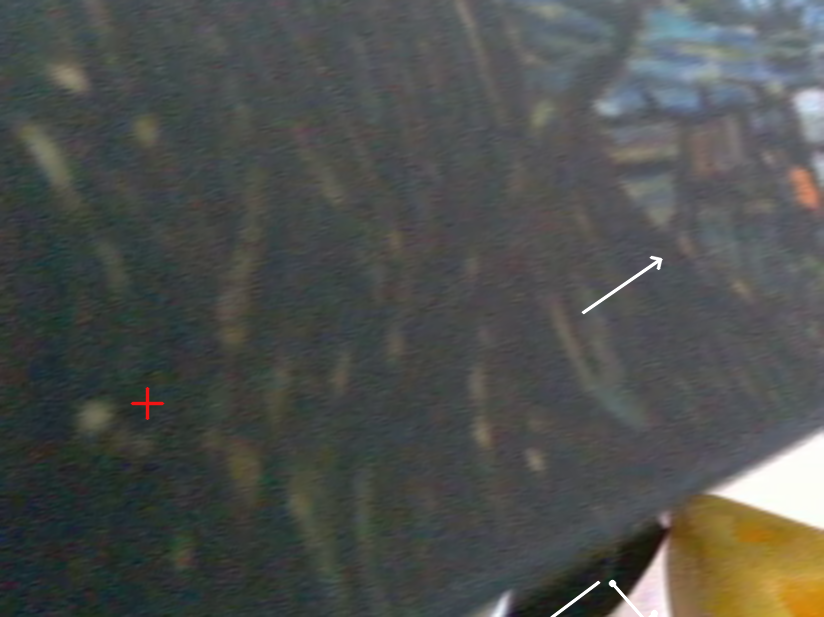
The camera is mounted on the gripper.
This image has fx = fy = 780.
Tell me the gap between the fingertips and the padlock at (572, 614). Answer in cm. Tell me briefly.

Around 1.0 cm, I'd say.

